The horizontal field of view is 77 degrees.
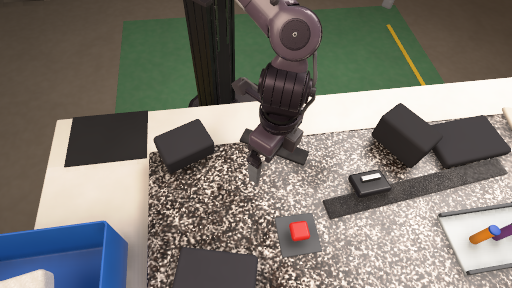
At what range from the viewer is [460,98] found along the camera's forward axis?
1138 millimetres

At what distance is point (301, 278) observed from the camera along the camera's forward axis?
29.25 inches

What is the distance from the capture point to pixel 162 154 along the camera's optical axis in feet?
2.747

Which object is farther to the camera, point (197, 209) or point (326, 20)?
point (326, 20)

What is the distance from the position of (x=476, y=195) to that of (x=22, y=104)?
7.661ft

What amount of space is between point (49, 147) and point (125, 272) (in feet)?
4.539

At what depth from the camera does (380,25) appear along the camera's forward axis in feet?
8.343

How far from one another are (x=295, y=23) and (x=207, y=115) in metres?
0.673

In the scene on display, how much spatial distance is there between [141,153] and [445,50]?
241.1cm

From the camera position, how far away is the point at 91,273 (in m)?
0.768

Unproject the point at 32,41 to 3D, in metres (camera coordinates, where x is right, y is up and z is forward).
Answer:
(-1.576, 0.723, 2.269)

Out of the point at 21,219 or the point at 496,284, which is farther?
the point at 21,219

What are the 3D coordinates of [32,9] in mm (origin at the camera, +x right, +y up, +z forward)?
(-1708, 1028, 2458)

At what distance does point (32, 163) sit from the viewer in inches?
69.07

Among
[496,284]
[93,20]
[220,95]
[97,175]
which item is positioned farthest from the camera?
[93,20]

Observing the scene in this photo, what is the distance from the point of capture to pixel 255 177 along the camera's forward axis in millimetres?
600

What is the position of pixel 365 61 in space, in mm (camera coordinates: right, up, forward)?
(786, 592, 2310)

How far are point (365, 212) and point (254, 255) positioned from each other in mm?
316

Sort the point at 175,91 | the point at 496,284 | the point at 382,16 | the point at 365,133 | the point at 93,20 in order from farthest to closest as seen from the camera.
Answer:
the point at 382,16
the point at 93,20
the point at 175,91
the point at 365,133
the point at 496,284

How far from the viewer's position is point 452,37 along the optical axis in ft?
8.234

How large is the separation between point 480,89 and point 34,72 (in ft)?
8.113

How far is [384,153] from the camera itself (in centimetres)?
94.0

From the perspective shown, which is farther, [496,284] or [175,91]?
[175,91]
